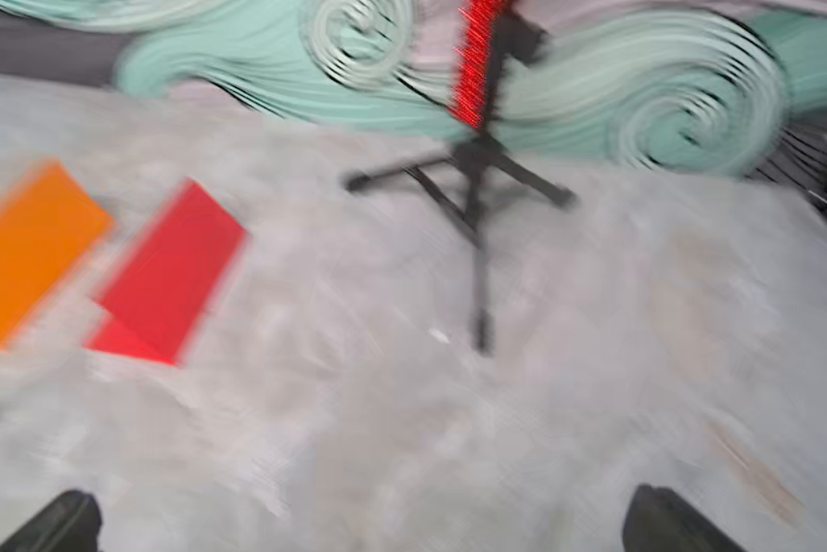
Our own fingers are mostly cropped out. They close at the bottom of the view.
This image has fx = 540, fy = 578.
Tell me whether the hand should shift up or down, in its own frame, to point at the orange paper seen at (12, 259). Down.
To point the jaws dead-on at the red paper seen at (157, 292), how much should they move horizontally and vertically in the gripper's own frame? Left: 13.2 cm; down: 11.2 cm.
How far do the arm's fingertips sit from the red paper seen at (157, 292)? Around 28.9 cm.
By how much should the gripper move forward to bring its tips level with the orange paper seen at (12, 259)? Around 23.9 cm.
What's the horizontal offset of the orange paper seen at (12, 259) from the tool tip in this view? Left: 22.7 cm.
